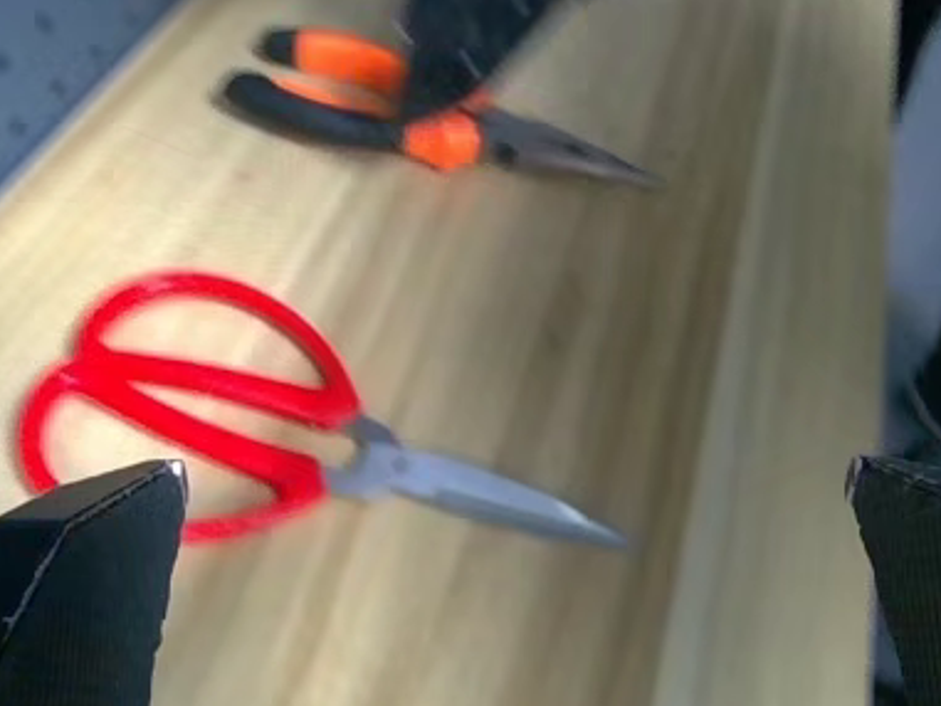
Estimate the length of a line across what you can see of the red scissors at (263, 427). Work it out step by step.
Real size ≈ 15.9 cm
Edges: (67, 362), (620, 546)
Size in pixels = √((620 - 67)² + (546 - 362)²) = 583 px
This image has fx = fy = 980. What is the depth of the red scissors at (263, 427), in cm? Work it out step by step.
Distance = focal length · real size / size in pixels = 980 · 15.9 / 583 = 26.7 cm
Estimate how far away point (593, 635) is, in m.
0.240
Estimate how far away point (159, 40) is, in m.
0.365
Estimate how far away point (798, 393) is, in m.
0.292
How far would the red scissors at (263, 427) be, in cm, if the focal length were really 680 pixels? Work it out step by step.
Distance = focal length · real size / size in pixels = 680 · 15.9 / 583 = 18.5 cm
